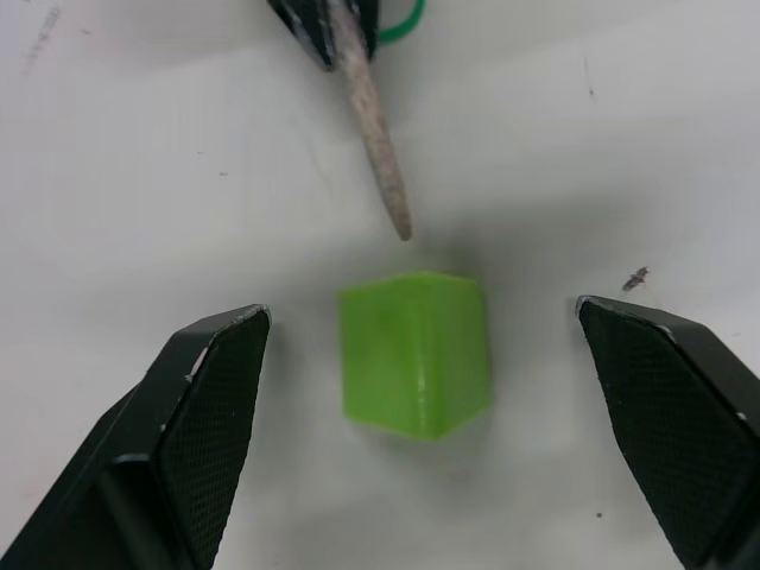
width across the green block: 3.1 centimetres
